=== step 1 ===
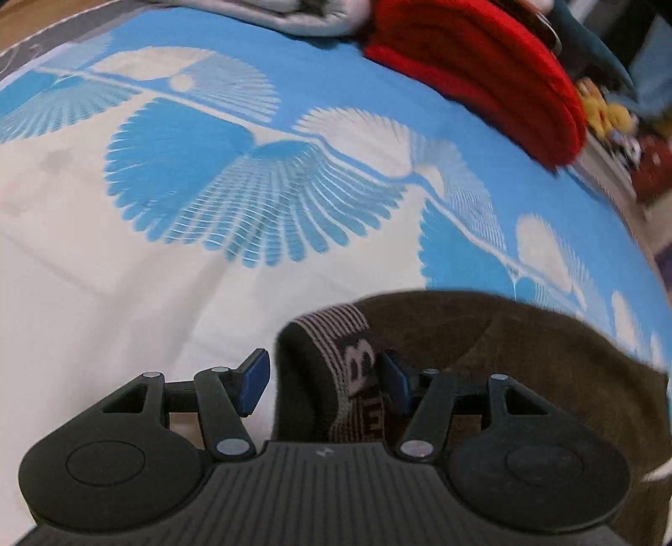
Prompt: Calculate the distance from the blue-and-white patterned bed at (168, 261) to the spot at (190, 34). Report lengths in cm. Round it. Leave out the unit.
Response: 48

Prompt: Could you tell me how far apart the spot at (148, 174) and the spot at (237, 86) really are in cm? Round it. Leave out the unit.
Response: 19

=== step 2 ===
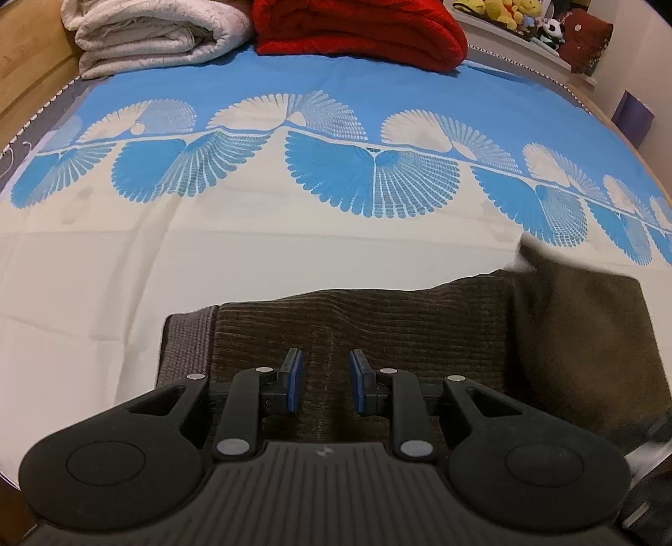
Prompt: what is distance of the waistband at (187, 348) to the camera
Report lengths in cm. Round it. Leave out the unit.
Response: 20

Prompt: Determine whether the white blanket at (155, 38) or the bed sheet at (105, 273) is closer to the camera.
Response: bed sheet

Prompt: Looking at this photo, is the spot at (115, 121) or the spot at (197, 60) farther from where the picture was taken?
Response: spot at (197, 60)

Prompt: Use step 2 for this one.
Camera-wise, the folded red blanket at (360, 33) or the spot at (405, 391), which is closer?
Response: spot at (405, 391)

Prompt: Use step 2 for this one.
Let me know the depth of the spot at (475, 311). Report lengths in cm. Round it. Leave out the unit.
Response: 26

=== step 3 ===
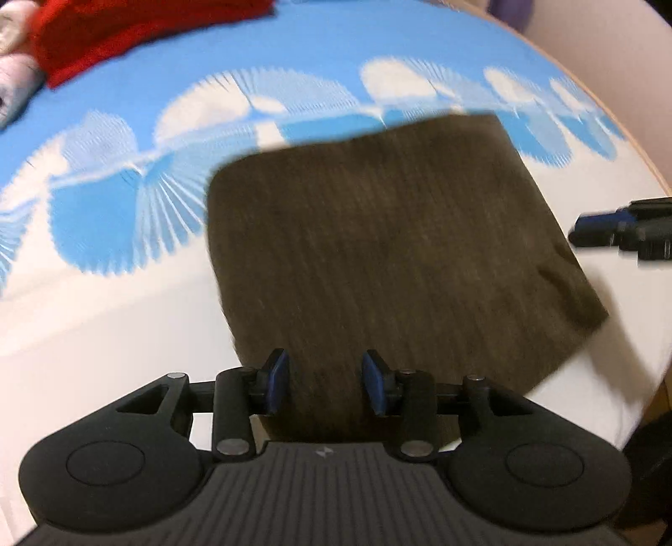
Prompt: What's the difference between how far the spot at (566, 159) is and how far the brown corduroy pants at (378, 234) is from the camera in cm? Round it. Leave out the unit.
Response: 20

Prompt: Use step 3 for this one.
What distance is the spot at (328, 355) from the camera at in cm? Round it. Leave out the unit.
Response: 17

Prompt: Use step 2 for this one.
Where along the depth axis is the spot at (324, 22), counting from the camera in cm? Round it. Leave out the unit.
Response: 57

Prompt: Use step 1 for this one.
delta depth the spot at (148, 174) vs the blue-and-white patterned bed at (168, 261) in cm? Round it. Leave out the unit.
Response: 3

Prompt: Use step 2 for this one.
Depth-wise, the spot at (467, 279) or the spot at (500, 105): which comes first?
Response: spot at (467, 279)

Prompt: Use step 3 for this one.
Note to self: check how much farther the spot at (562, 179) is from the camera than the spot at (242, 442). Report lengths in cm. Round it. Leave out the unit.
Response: 31

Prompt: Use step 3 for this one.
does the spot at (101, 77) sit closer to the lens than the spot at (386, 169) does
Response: nope

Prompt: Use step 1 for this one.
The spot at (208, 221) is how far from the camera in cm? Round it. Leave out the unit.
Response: 21

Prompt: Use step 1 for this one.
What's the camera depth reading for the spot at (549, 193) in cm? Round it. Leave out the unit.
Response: 53

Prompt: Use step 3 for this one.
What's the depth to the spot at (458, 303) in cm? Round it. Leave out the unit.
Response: 19

